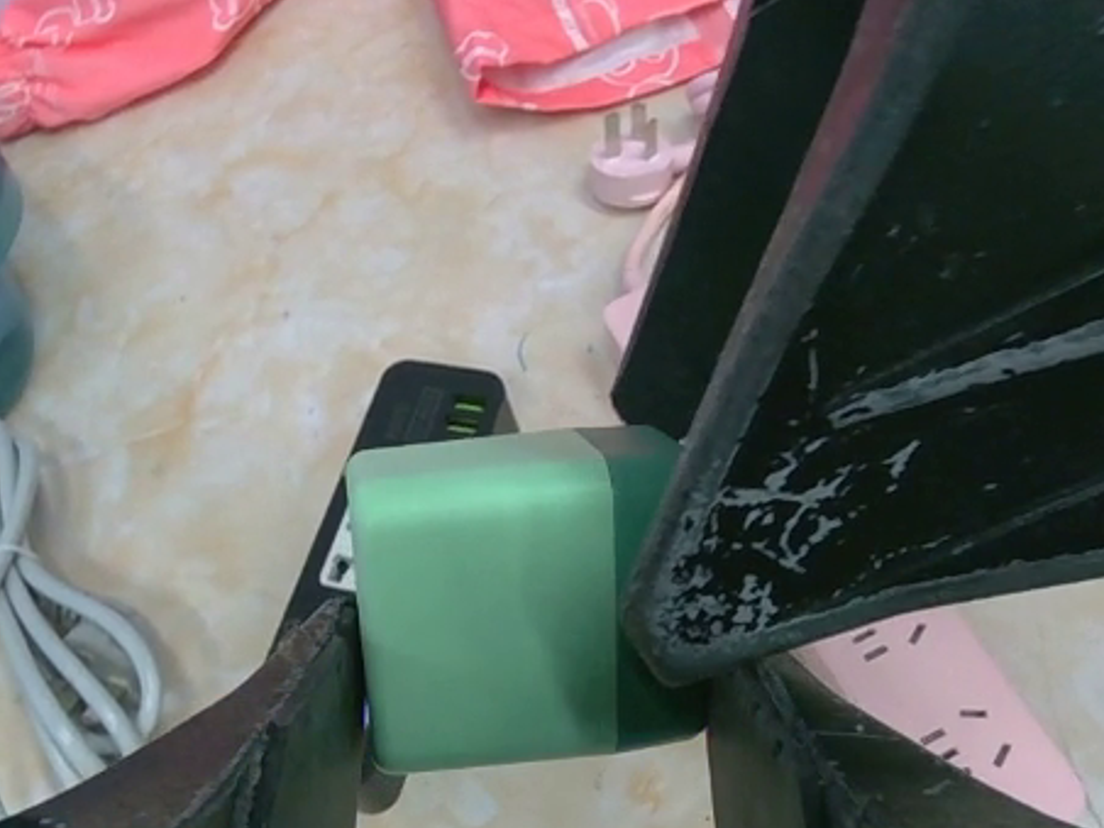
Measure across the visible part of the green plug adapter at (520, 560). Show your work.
Actual size ~ 4.2 cm
Endpoints: (508, 435), (541, 758)
Size in the image = sqrt((541 - 508)**2 + (758 - 435)**2) = 325 px
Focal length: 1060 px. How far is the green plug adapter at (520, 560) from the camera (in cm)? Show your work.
Depth = focal length * actual size / size in the image = 1060 * 4.2 / 325 = 13.7 cm
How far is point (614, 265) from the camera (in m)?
0.445
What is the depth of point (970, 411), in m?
0.098
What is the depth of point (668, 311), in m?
0.164
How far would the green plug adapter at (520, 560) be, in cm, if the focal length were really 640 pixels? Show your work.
Depth = focal length * actual size / size in the image = 640 * 4.2 / 325 = 8.3 cm
